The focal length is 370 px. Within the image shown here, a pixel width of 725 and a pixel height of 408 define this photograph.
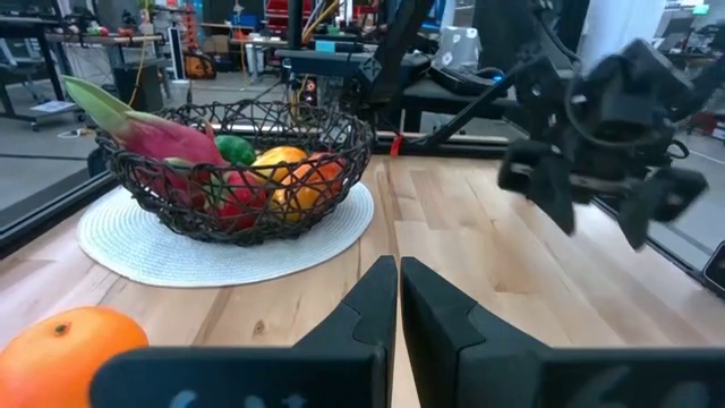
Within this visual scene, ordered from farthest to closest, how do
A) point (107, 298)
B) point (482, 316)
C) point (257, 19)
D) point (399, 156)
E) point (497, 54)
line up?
point (257, 19) > point (399, 156) > point (497, 54) > point (107, 298) > point (482, 316)

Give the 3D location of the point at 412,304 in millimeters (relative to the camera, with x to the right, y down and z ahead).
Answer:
(11, 23, 86)

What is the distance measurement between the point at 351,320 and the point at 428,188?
521mm

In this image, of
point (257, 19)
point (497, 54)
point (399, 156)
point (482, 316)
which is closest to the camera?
point (482, 316)

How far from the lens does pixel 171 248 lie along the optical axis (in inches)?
15.81

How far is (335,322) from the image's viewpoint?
6.5 centimetres

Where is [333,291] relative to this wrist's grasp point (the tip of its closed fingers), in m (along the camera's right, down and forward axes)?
(-0.042, 0.065, 0.259)

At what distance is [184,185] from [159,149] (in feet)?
0.278

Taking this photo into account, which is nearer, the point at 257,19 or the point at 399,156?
the point at 399,156

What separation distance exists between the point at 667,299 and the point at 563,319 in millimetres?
127

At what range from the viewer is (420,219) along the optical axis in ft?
1.609

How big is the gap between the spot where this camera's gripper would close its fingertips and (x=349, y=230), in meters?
0.342

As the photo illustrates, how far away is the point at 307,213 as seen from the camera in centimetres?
41.5

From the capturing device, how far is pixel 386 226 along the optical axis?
0.470m

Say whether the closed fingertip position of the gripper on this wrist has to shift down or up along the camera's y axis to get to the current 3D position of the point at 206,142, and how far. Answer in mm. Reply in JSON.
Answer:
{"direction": "up", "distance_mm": 96}

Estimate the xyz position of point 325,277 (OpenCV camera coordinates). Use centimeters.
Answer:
(-4.2, 7.2, 38.6)

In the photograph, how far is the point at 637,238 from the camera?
0.374 m

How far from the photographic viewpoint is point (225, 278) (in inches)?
14.57

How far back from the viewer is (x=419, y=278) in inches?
3.48

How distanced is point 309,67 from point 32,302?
3.246ft

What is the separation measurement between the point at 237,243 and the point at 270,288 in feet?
0.248

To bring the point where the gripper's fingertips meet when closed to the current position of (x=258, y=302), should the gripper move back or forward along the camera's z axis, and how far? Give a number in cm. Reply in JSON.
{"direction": "forward", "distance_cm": 24.1}

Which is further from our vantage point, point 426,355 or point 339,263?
point 339,263

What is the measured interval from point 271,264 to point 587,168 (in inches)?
13.85

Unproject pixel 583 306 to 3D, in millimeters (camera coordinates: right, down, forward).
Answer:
(222, 100, 370)

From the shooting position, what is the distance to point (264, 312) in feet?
1.117

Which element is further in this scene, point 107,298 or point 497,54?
point 497,54
